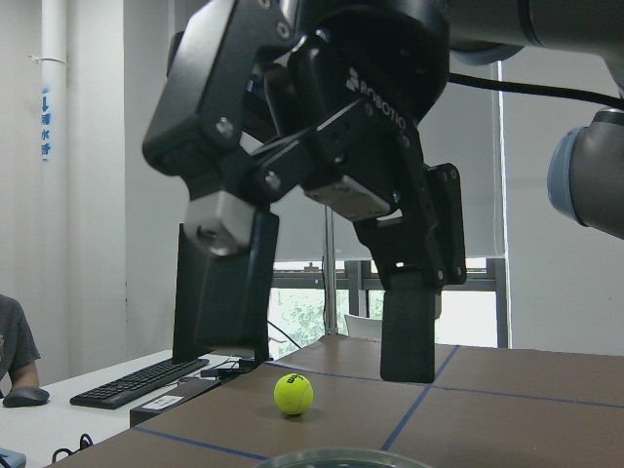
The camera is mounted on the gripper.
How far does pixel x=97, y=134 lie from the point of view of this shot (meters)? 2.383 m.
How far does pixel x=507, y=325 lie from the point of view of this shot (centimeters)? 249.3 cm.
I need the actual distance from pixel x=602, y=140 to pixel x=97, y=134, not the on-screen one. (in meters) 2.474 m.
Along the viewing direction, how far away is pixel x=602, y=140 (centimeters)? 37.2 cm.
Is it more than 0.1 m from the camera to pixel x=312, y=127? Yes.
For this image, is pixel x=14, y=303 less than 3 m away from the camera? Yes.
